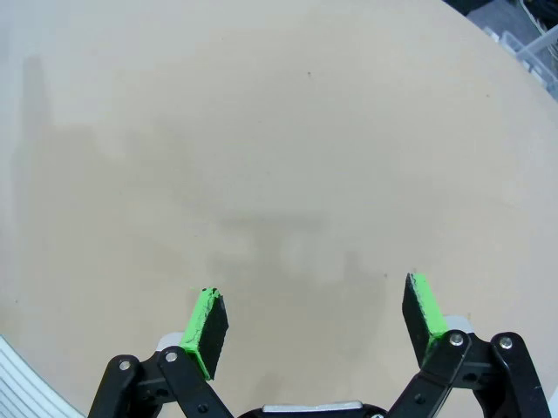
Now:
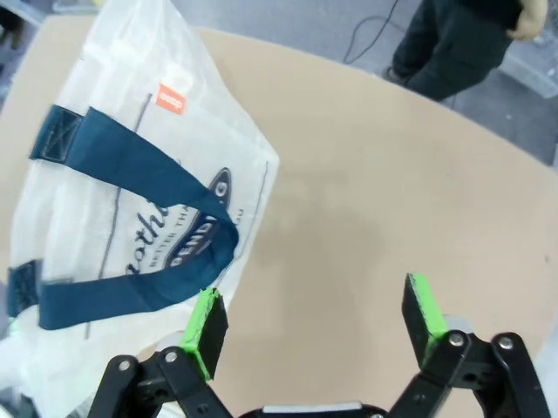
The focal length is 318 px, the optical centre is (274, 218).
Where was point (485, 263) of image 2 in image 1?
[529, 201]
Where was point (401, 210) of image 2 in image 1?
[430, 98]
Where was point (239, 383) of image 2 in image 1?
[133, 316]
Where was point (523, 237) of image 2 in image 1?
out of view
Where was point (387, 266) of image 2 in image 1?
[406, 165]
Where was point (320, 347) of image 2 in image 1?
[281, 273]
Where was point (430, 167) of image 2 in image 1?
[465, 67]
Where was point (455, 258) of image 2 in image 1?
[495, 181]
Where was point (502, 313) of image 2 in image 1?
[545, 280]
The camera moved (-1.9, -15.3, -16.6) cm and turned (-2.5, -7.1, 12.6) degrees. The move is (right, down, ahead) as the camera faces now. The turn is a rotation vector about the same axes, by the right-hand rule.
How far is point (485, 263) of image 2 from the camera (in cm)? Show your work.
In image 1: (529, 201)
Lens distortion: too large to triangulate
Depth by eye ≈ 38.5 cm
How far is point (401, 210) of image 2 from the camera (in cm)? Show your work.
In image 1: (430, 98)
Lens distortion: too large to triangulate
Depth by eye ≈ 41.5 cm
